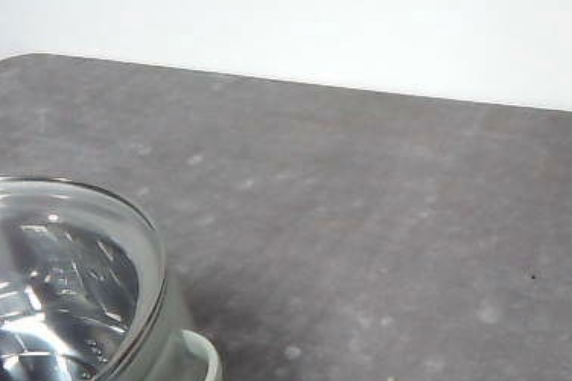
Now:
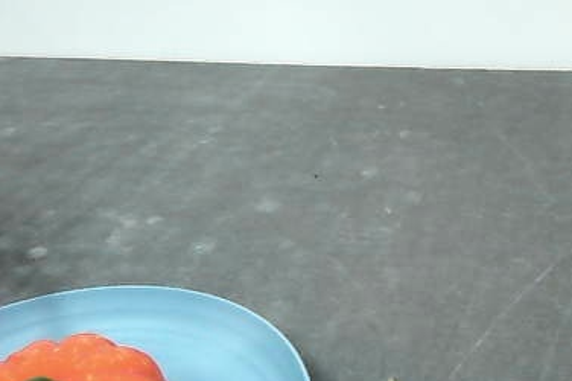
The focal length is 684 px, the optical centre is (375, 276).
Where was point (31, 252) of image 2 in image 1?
[287, 351]
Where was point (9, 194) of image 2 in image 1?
[259, 271]
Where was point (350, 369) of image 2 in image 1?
out of view
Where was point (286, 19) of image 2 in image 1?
[502, 59]
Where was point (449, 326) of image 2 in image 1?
out of view
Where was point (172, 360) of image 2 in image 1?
out of view
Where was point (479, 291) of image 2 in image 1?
out of view
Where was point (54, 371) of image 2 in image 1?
out of view
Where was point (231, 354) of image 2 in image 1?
out of view
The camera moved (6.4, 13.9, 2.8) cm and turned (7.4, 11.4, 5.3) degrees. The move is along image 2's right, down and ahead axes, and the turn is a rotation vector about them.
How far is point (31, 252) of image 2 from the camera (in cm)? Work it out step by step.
In image 1: (287, 351)
Lens distortion: small
Without the rotation = (287, 351) rotated by (-7.4, -11.4, -5.3) degrees = (151, 463)
Parallax in y = 463 - 252 = 211 px
Pixels from centre = 463 - 276 = 187 px
Depth = (focal length * move down - pixels from centre * move ahead) / parallax = (684 * 13.9 - 187 * 2.8) / 211 = (9507.6 - 523.6) / 211 = 8984 / 211 = 42.6 cm
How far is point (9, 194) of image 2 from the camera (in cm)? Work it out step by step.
In image 1: (259, 271)
Lens distortion: small
Without the rotation = (259, 271) rotated by (-7.4, -11.4, -5.3) degrees = (115, 380)
Parallax in y = 380 - 194 = 186 px
Pixels from centre = 380 - 276 = 104 px
Depth = (focal length * move down - pixels from centre * move ahead) / parallax = (684 * 13.9 - 104 * 2.8) / 186 = (9507.6 - 291.2) / 186 = 9216.4 / 186 = 49.6 cm
